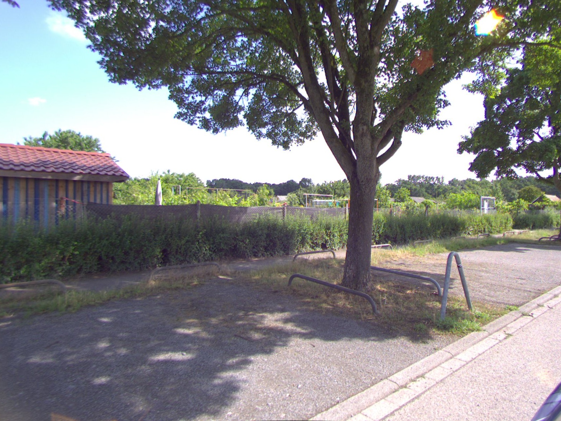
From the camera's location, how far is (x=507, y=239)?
50.6 ft

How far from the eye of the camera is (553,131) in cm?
1440

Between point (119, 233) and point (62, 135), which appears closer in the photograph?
point (119, 233)

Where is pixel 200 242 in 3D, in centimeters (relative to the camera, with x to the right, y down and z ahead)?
(-217, 84, 956)

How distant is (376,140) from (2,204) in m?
9.07

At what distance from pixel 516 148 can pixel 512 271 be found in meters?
10.0

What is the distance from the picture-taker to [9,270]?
264 inches

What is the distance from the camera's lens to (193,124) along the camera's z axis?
8.69 meters

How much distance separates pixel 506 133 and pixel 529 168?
5219mm

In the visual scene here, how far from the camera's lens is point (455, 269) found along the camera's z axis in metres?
8.26

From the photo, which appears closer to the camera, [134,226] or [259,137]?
[134,226]

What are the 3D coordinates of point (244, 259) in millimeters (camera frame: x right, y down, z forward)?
(-1011, 1334, 9961)

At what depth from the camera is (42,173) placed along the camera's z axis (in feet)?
29.7

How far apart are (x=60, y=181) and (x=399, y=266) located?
9.22 metres

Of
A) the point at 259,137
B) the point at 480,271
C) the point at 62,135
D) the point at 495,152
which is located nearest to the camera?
the point at 480,271

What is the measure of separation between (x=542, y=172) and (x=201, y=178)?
34.6 metres

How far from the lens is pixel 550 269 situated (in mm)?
8476

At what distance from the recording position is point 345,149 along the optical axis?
5.83 meters

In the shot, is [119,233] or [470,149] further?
[470,149]

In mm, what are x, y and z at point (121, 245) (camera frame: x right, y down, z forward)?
(-3575, 755, 7987)

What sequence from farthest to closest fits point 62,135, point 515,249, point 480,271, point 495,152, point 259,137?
point 62,135
point 495,152
point 515,249
point 259,137
point 480,271

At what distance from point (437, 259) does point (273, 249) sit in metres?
4.83

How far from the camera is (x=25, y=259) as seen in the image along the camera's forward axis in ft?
22.9
